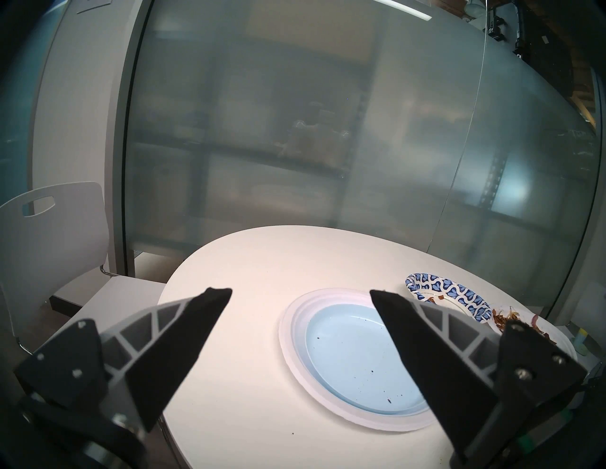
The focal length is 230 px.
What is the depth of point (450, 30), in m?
0.723
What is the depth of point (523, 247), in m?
1.076
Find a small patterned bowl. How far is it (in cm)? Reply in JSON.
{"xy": [426, 285], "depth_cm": 51.8}
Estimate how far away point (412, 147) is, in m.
0.881
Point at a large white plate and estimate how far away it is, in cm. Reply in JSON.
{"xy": [337, 345], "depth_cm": 30.8}
